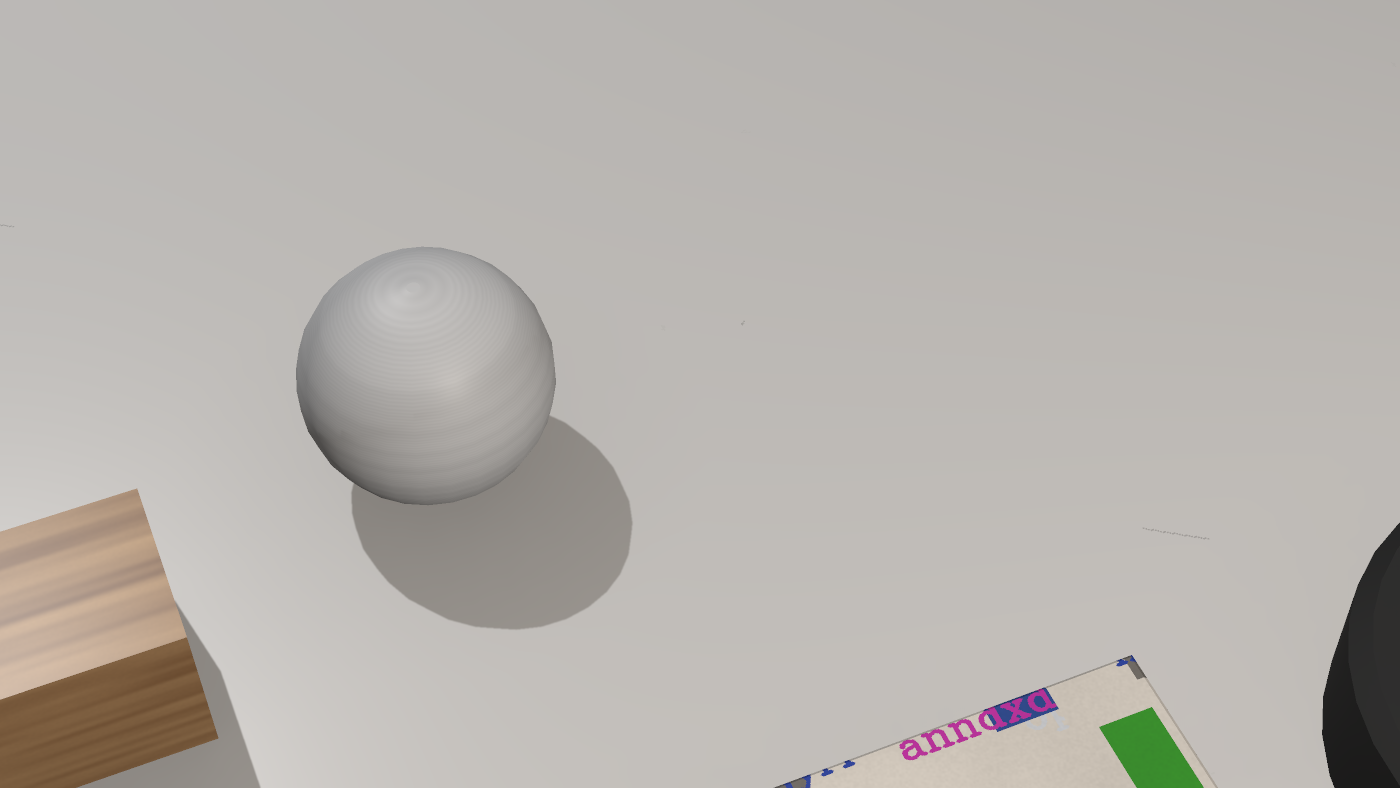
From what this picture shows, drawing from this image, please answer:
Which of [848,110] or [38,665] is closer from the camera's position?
[38,665]

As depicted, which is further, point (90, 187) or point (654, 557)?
point (90, 187)

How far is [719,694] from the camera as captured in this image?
1.612ft

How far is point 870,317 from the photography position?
561 mm

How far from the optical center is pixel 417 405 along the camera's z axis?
1.592ft

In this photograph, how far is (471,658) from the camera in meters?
0.498

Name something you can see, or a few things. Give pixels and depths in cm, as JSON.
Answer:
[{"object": "ball", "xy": [425, 376], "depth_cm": 48.4}]

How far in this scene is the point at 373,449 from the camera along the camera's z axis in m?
0.491

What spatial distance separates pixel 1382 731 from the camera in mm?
445

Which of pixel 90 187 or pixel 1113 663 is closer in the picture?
pixel 1113 663

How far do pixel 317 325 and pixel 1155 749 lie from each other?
19.6cm

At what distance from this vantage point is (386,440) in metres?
0.488

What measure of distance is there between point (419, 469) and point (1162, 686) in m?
0.163

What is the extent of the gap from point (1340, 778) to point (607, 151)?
246 millimetres

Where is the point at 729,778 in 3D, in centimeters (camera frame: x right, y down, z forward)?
(0.6, 7.9, 47.8)

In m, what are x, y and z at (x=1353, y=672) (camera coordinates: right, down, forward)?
(0.128, 0.055, 0.456)

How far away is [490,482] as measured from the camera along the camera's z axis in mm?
505

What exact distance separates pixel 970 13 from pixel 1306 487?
0.580 feet
